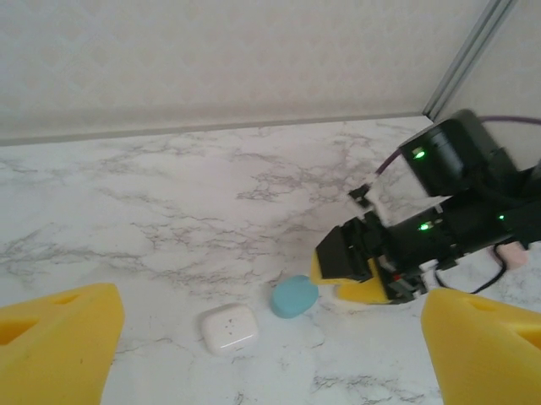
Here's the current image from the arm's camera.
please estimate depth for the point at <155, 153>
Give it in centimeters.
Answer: Depth: 53.4 centimeters.
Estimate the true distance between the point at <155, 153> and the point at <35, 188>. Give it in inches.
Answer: Somewhere around 6.8 inches.
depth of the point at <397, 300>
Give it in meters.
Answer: 0.367 meters, roughly.
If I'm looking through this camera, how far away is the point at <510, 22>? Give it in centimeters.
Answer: Looks like 67.9 centimeters.
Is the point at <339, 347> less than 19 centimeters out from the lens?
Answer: No
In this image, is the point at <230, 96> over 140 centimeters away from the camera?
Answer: No
